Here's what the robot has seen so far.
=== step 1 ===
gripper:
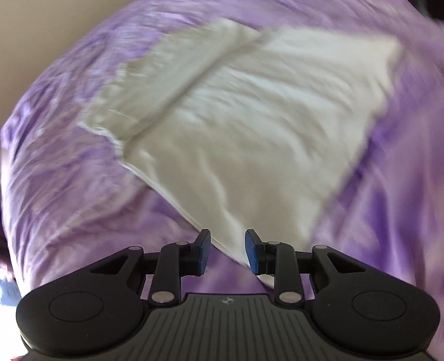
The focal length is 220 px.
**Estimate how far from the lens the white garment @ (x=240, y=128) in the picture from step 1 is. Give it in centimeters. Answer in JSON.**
{"answer_cm": 29.0}

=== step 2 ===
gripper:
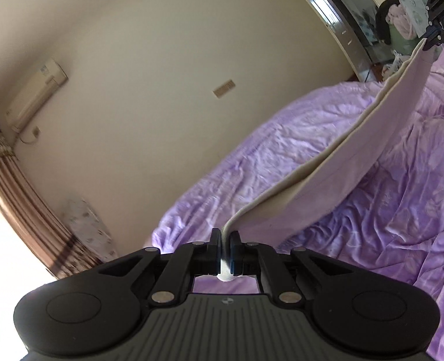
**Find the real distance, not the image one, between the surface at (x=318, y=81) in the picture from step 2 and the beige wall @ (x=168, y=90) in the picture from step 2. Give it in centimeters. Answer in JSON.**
{"answer_cm": 180.5}

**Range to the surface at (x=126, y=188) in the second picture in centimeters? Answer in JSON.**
{"answer_cm": 192.5}

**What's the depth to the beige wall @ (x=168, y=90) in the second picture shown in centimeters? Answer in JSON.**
{"answer_cm": 192.8}

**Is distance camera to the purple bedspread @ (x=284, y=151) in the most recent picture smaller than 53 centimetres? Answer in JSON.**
{"answer": false}

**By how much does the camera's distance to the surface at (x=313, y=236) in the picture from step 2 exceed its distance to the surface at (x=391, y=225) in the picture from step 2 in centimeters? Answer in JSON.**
{"answer_cm": 13.9}

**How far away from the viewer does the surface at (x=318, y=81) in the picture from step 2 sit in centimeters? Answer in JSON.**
{"answer_cm": 232.3}

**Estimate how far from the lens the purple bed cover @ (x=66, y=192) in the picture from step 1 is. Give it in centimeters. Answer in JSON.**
{"answer_cm": 33.3}

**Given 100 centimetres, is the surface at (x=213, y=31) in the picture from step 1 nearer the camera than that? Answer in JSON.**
{"answer": true}

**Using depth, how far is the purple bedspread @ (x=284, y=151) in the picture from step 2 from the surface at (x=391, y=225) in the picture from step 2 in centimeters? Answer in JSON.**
{"answer_cm": 68.0}

